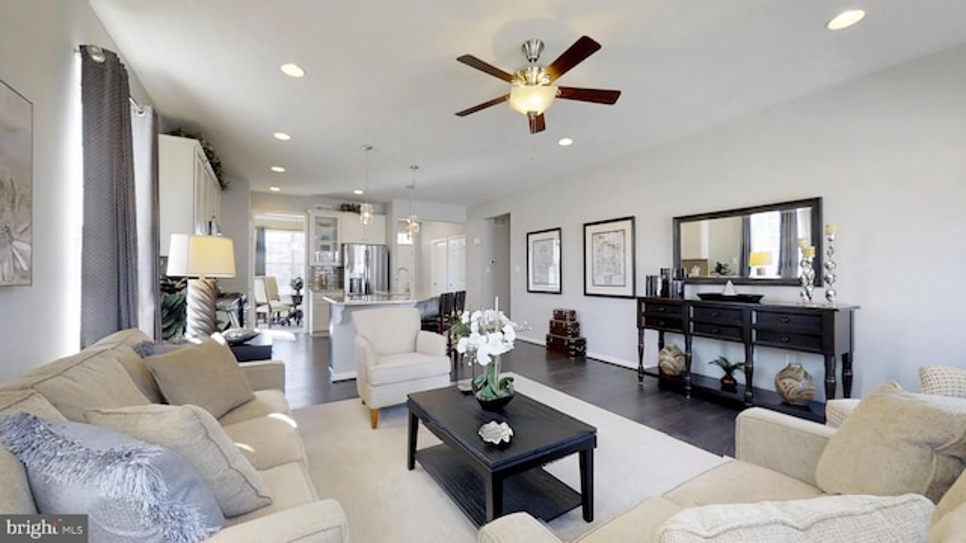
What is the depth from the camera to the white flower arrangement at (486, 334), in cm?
203.2
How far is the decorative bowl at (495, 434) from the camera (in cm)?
175.4
